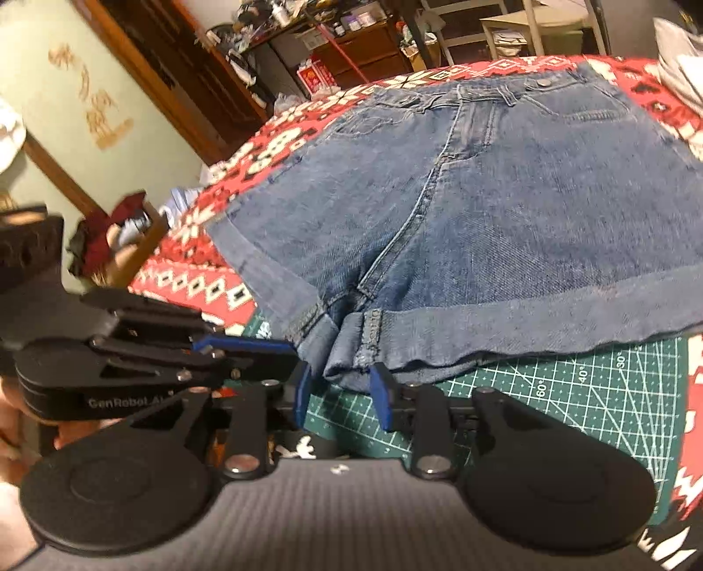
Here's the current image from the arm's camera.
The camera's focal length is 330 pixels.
What margin of depth does point (446, 79) have over the shorts seen at (505, 220)? Tell me briefly. -> Estimated 20.7 cm.
depth of the green cutting mat seen at (549, 395)
Answer in a sentence. -> I'd estimate 12.3 cm.
Along the viewing direction, how far away is point (263, 118)? Tell me briefly. -> 196.7 cm from the camera.
dist point (220, 108) to the shorts seen at (505, 220)? Tell me briefly. -> 289.7 cm
